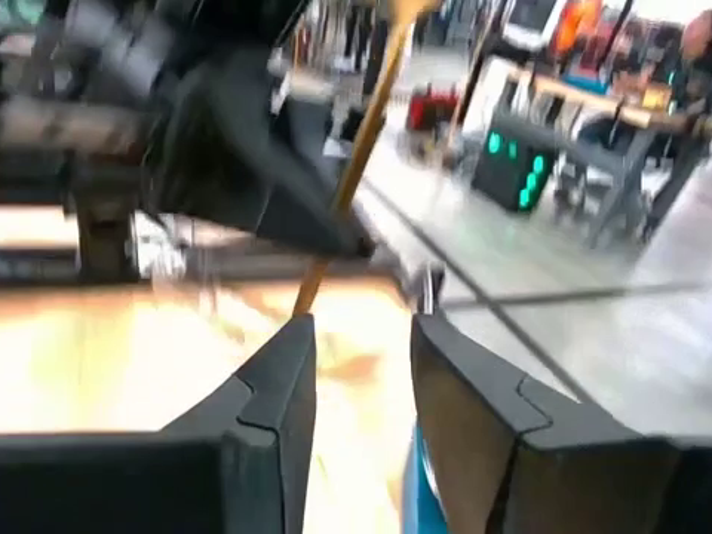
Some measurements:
**Question:** Which one's nearer, the spot at pixel (433, 272) or the spot at pixel (8, 57)?
[A] the spot at pixel (8, 57) [B] the spot at pixel (433, 272)
**Answer:** [A]

**Question:** Could you estimate how far the spot at pixel (442, 199) is from the camera?
[A] 1762 millimetres [B] 910 millimetres [C] 6612 millimetres [D] 3414 millimetres
**Answer:** [D]

**Question:** Tell me the distance between the camera and the spot at pixel (502, 475).
[A] 39 millimetres [B] 67 millimetres [C] 115 millimetres
**Answer:** [B]

**Question:** I want to know how far the spot at pixel (459, 324) is from the camera.
[A] 4620 millimetres [B] 2111 millimetres
**Answer:** [B]

**Question:** how far apart the spot at pixel (459, 324) and the spot at pixel (442, 199)
[A] 1494 millimetres [B] 990 millimetres
**Answer:** [A]

